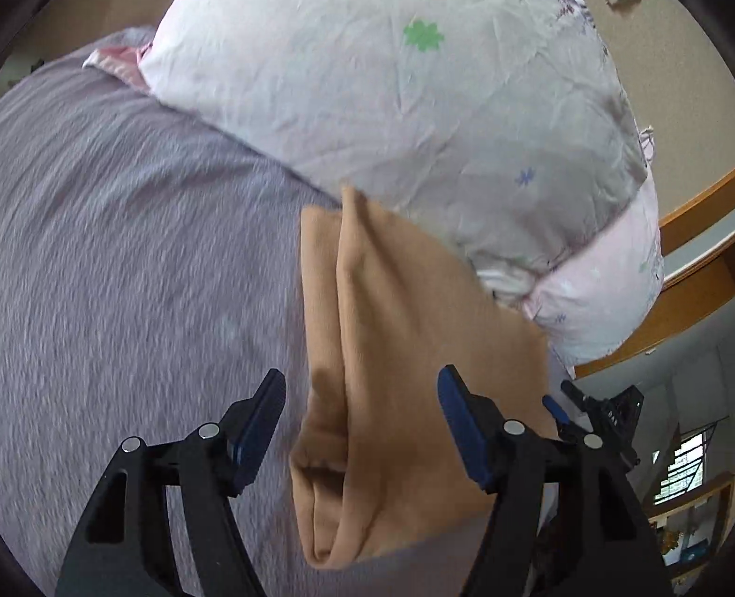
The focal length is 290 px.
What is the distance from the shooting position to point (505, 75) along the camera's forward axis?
13.6 centimetres

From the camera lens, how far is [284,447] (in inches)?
4.90

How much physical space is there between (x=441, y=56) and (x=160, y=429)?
24.5 cm

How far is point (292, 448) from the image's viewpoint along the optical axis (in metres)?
0.125

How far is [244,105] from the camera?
0.482 feet

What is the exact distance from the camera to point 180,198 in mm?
132

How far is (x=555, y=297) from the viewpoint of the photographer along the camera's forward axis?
409mm

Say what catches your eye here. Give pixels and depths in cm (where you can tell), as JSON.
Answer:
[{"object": "tan garment", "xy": [402, 368]}, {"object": "purple bedsheet", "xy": [130, 274], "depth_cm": 10.1}]

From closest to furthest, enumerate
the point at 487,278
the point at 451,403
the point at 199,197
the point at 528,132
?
the point at 451,403 < the point at 199,197 < the point at 528,132 < the point at 487,278

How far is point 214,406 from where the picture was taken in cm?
11.1

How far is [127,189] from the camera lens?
10.8 centimetres

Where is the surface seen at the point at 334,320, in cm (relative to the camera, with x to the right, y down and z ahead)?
(-1.9, 1.3, 16.9)

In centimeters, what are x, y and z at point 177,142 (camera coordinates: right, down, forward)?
(-12.4, -10.3, 14.0)

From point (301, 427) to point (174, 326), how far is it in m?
0.079

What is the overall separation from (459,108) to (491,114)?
0.084 feet

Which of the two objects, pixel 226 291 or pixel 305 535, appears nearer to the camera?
pixel 305 535

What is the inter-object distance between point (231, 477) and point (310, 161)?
190 mm

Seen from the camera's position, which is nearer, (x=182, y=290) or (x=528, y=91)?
(x=182, y=290)
